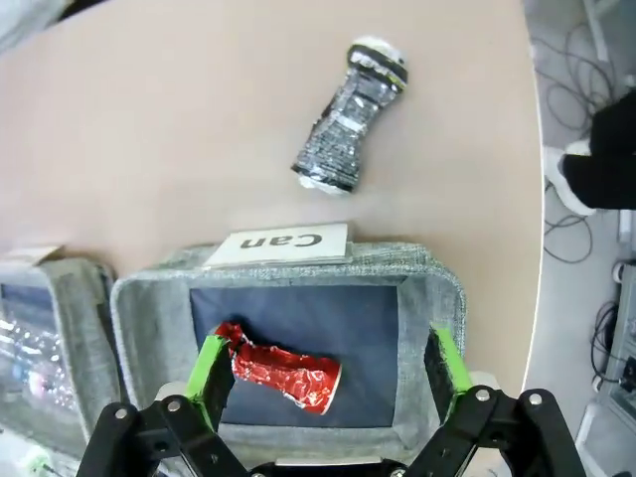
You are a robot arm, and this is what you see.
the spot at pixel <451, 364> distance to camera: 11 cm
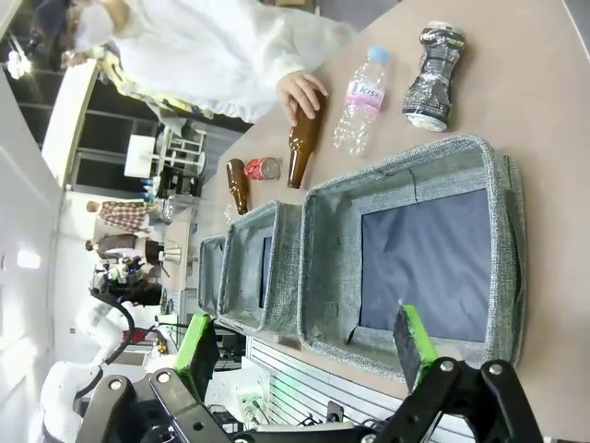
the spot at pixel <41, 139> distance to camera: 418 cm
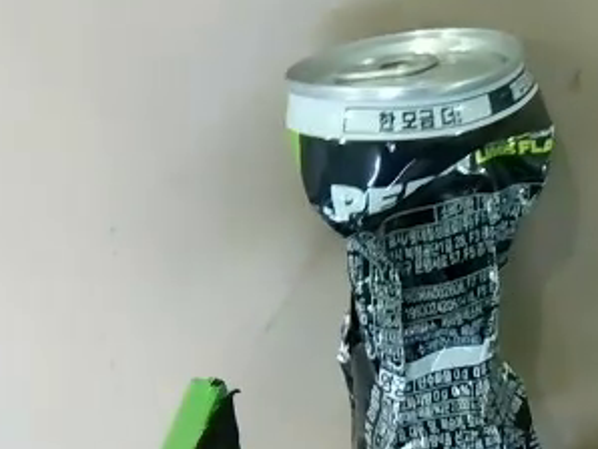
the spot at pixel <11, 409> distance to camera: 27 cm
